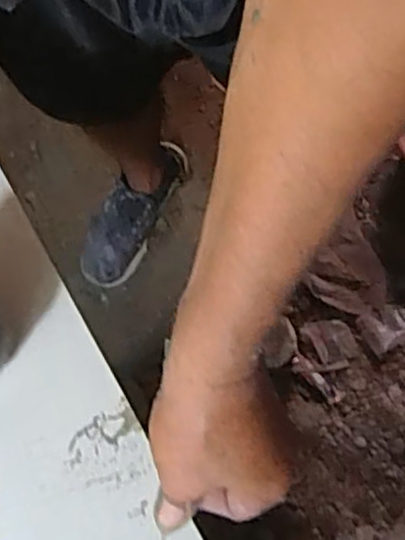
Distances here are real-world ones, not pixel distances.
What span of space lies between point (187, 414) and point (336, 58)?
0.645ft

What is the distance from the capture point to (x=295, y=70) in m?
0.262

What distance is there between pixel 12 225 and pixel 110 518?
0.192m

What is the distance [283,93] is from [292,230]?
0.064 meters

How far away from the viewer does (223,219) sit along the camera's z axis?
12.53 inches

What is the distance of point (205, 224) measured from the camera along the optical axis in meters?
0.341

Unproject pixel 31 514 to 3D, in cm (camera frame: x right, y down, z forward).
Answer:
(-9.8, 14.1, 42.5)

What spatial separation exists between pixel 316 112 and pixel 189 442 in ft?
0.611

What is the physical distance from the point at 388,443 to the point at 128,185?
0.640 m

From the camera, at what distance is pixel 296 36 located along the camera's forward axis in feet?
0.848

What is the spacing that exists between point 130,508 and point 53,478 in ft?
0.163

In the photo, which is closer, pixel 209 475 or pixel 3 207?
pixel 209 475

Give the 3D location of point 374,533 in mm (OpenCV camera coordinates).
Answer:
(291, 435, 1137)

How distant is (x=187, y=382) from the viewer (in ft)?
1.131

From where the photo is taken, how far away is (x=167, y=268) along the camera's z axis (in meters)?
1.251

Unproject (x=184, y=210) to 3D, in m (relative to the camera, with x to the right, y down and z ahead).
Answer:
(-0.032, -0.115, 1.253)

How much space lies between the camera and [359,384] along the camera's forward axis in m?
1.199

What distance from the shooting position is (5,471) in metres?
0.427

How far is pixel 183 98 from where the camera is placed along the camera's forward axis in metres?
1.289

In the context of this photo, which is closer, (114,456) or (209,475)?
(209,475)
